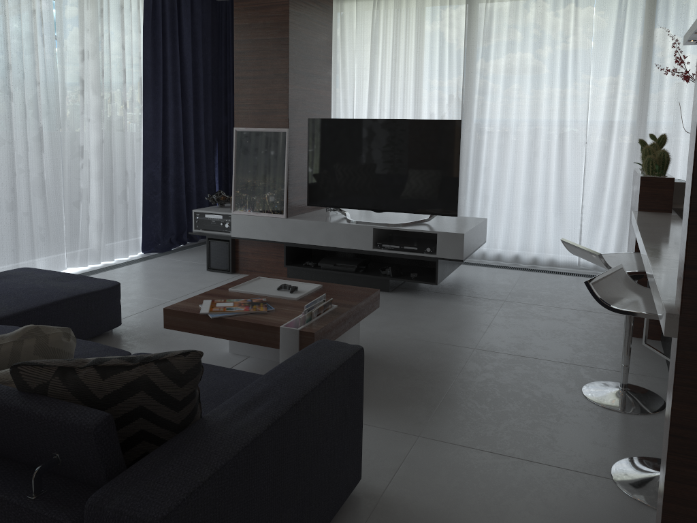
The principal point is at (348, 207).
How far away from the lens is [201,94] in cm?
627

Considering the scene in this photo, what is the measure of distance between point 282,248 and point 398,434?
261 cm

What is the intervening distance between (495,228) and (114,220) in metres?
3.44

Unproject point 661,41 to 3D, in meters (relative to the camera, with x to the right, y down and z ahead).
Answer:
(2.55, -1.36, 4.91)

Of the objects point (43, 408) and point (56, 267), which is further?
point (56, 267)

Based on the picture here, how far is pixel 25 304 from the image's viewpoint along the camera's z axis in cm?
297

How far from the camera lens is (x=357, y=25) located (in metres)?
5.96

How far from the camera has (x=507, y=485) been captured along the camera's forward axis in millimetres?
2048

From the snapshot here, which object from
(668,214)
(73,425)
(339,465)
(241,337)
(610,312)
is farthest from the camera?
(610,312)

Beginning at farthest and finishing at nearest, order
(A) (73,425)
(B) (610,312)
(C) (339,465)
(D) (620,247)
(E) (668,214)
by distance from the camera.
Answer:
(D) (620,247)
(B) (610,312)
(E) (668,214)
(C) (339,465)
(A) (73,425)

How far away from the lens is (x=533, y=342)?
3.48 m

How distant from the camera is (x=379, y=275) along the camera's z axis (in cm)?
449

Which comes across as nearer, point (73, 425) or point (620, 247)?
point (73, 425)

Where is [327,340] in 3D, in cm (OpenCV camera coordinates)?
(-7, 44, 199)

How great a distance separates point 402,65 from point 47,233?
348 cm

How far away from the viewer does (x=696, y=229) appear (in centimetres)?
143

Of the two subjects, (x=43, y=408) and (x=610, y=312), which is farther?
(x=610, y=312)

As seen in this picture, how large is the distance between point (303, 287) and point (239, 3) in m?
2.60

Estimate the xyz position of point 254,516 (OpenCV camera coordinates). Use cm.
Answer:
(-21, 70, 137)

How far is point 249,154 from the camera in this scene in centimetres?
483

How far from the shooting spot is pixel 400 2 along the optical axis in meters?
5.74

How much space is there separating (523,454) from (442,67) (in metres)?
4.06

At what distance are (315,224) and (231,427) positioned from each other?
3.26 meters
